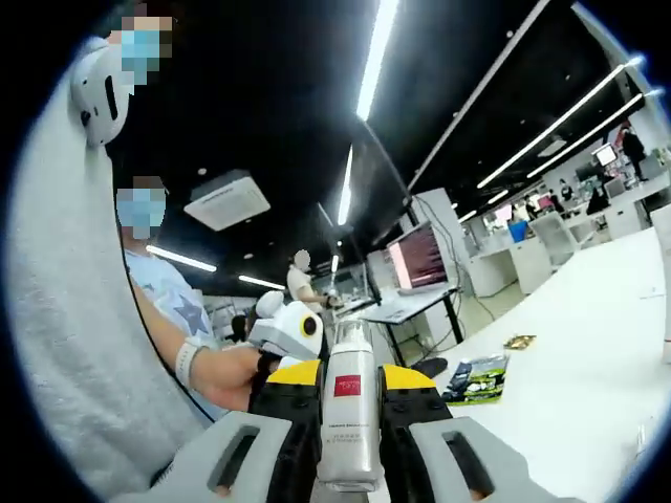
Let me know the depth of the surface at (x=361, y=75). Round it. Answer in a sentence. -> In this image, the depth of the surface at (x=361, y=75) is roughly 1.5 metres.
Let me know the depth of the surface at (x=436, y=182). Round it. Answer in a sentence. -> In this image, the depth of the surface at (x=436, y=182) is roughly 4.5 metres.
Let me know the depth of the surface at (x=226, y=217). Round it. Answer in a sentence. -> In this image, the depth of the surface at (x=226, y=217) is roughly 2.6 metres.
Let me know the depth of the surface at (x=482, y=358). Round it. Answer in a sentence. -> In this image, the depth of the surface at (x=482, y=358) is roughly 0.4 metres.
